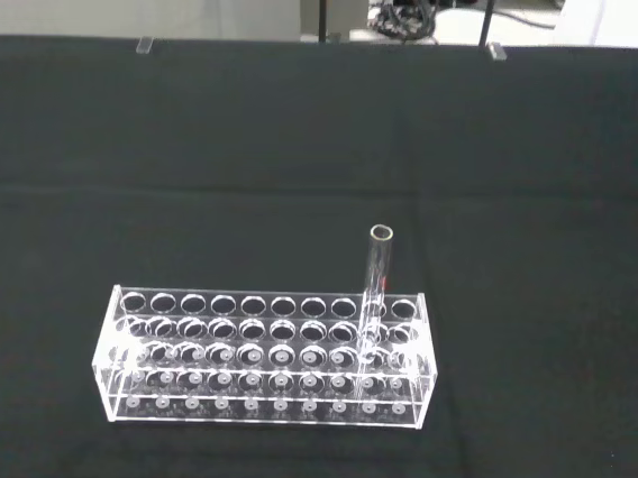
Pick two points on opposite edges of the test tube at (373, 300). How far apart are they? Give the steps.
True span: about 10.8 cm
Edge pixels: (366, 361), (382, 225)
Apparent span = sqrt((382 - 366)^2 + (361 - 225)^2) = 137 px
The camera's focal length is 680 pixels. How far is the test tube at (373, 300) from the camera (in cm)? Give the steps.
Depth = focal length * true span / apparent span = 680 * 10.8 / 137 = 53.6 cm
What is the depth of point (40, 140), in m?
0.81
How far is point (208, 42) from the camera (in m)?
0.99
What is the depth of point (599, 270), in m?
0.68
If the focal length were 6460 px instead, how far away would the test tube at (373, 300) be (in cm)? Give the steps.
Depth = focal length * true span / apparent span = 6460 * 10.8 / 137 = 509.3 cm
